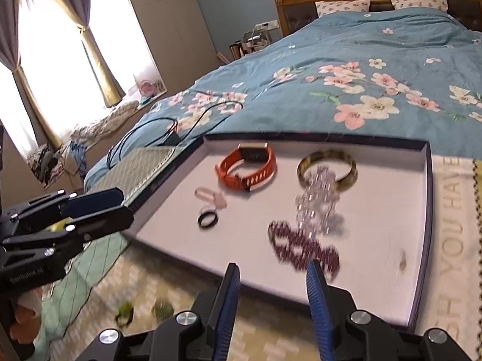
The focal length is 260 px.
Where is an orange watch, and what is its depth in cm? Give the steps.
Position in the image: (254, 152)
Edges: (225, 186), (269, 147)
Size in pixels = sqrt((269 - 225)**2 + (186 - 147)**2) = 59 px
True size ~ 6.7 cm
Depth = focal length * true size / size in pixels = 260 * 6.7 / 59 = 29.5 cm
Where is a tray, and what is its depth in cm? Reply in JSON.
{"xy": [381, 242], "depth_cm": 19.2}
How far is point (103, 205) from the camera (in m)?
0.198
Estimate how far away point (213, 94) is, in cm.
99.7
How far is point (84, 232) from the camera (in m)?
0.142
